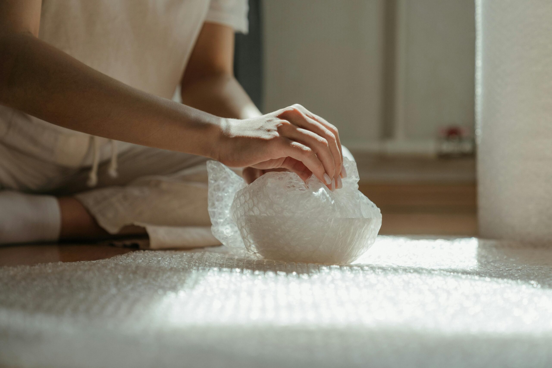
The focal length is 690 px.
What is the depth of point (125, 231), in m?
1.02
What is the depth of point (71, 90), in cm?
75.4
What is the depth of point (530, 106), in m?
0.97
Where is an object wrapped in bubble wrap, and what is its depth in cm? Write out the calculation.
Location: (291, 215)
Opposite edges: (208, 204), (379, 227)
Apparent size = √((379 − 208)² + (227 − 204)²) = 173 px
Physical size ≈ 19.5 cm
Depth = focal length × physical size / apparent size = 690 × 19.5 / 173 = 77.8 cm
